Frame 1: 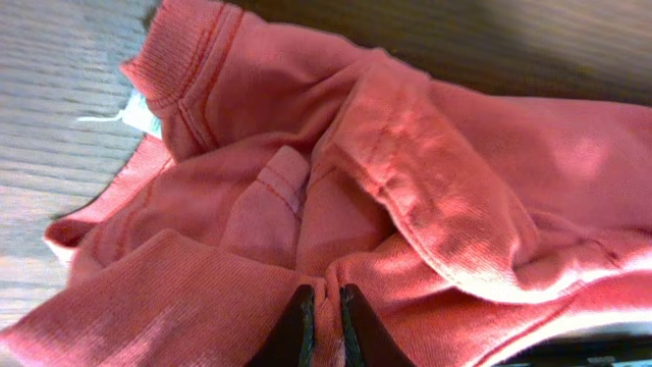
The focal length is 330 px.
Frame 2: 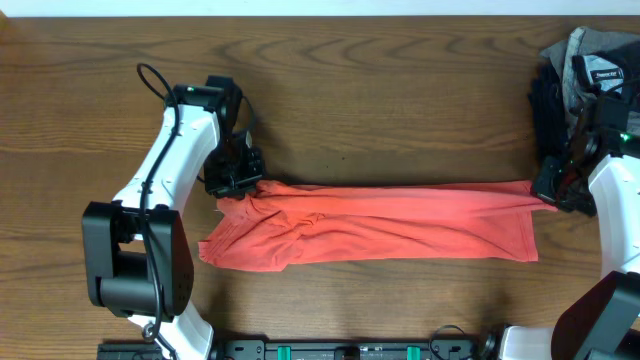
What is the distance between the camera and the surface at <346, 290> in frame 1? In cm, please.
8.6 cm
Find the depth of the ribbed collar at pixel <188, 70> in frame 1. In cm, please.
11.6 cm
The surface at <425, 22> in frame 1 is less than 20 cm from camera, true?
yep
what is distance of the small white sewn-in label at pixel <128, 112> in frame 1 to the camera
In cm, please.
13.8 cm
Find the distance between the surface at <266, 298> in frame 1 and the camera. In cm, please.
9.7 cm
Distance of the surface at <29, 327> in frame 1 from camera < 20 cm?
yep
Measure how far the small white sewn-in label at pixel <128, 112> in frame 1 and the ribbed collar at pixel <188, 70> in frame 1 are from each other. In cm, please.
4.2 cm
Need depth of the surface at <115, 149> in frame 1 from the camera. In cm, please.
14.8 cm
